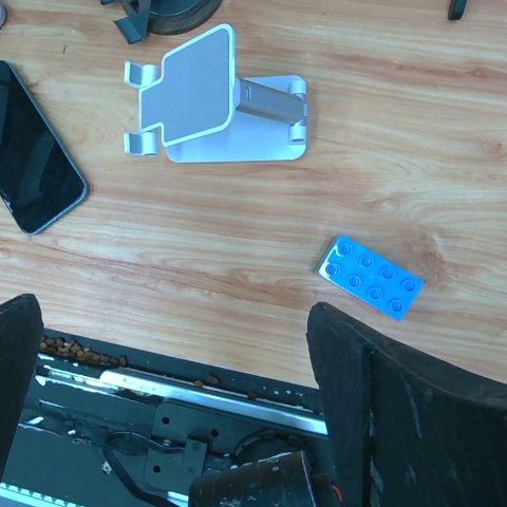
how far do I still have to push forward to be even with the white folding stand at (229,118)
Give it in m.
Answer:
0.149 m in the pointing direction.
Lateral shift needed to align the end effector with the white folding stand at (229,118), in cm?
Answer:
Just about 2.9 cm right.
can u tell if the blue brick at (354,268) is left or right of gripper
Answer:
Right!
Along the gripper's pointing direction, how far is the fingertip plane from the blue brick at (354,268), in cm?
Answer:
10.8 cm more.
